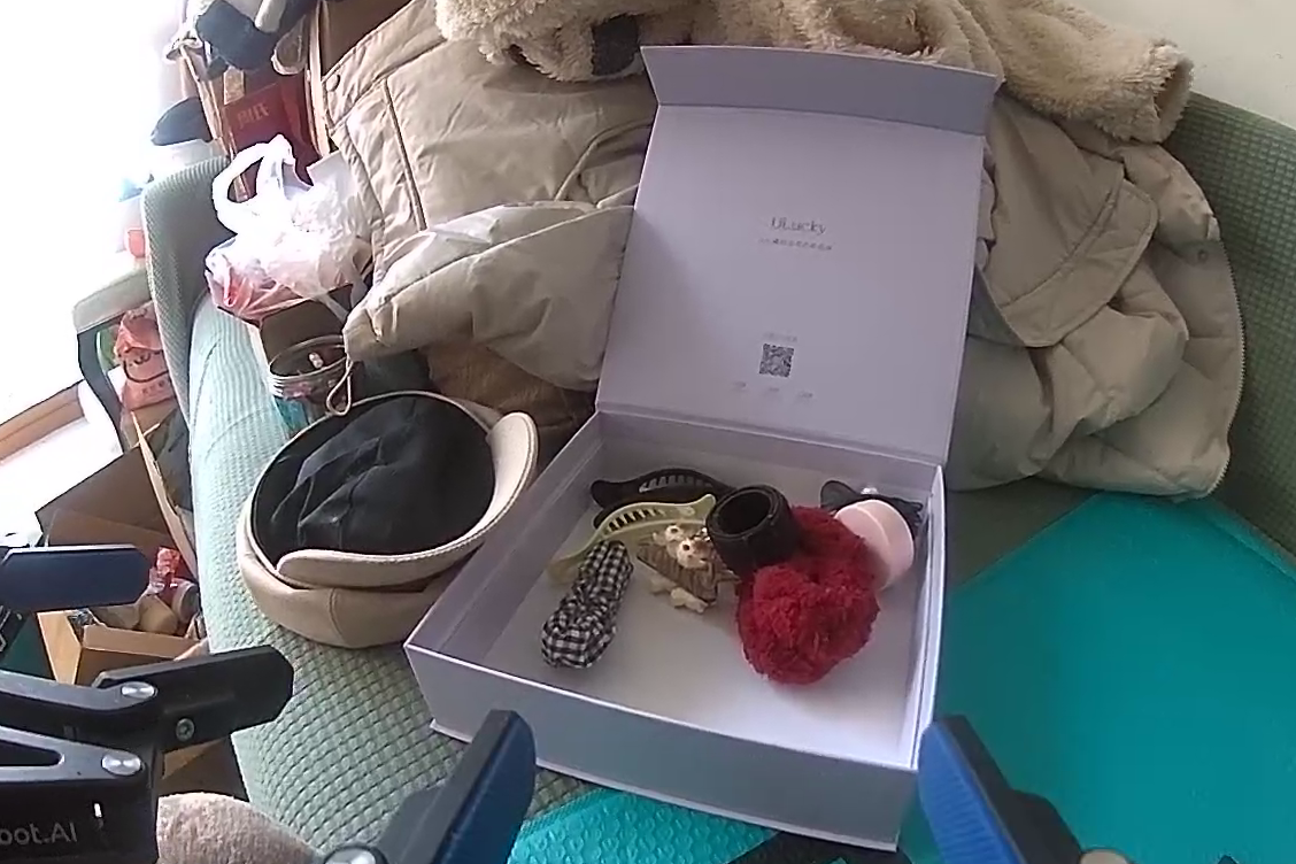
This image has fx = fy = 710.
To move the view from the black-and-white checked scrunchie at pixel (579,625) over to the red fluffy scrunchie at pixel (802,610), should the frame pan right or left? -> right
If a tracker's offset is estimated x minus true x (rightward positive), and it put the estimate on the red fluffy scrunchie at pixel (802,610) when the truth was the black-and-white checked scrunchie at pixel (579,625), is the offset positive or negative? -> positive
